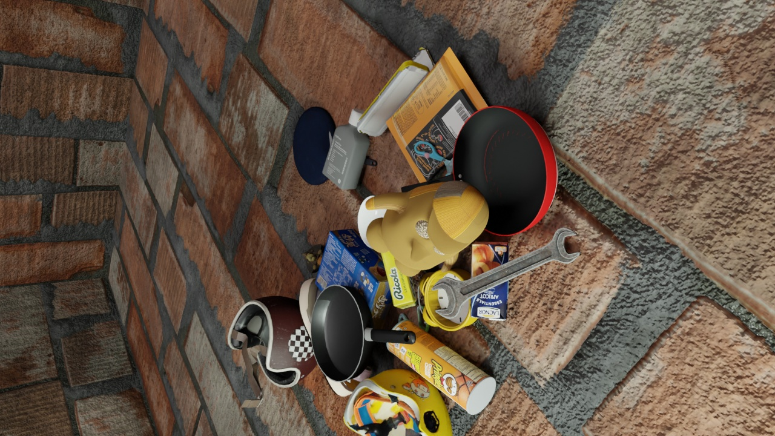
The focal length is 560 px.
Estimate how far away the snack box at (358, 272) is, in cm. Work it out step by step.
Edges: (329, 232), (382, 326)
Actual size ~ 24.5 cm
Apparent size = sqrt((382 - 329)**2 + (326 - 232)**2) = 108 px
Distance = focal length * actual size / apparent size = 560 * 24.5 / 108 = 127.0 cm
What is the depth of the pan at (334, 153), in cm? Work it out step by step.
Edges: (294, 162), (377, 162)
Actual size ~ 20.1 cm
Apparent size = 377 - 294 = 83 px
Distance = focal length * actual size / apparent size = 560 * 20.1 / 83 = 135.6 cm
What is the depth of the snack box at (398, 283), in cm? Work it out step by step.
Edges: (389, 252), (403, 309)
Actual size ~ 11.4 cm
Apparent size = sqrt((403 - 389)**2 + (309 - 252)**2) = 59 px
Distance = focal length * actual size / apparent size = 560 * 11.4 / 59 = 108.2 cm
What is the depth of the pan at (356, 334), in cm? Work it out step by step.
Edges: (328, 379), (409, 331)
Actual size ~ 19.1 cm
Apparent size = sqrt((409 - 328)**2 + (379 - 331)**2) = 94 px
Distance = focal length * actual size / apparent size = 560 * 19.1 / 94 = 113.8 cm
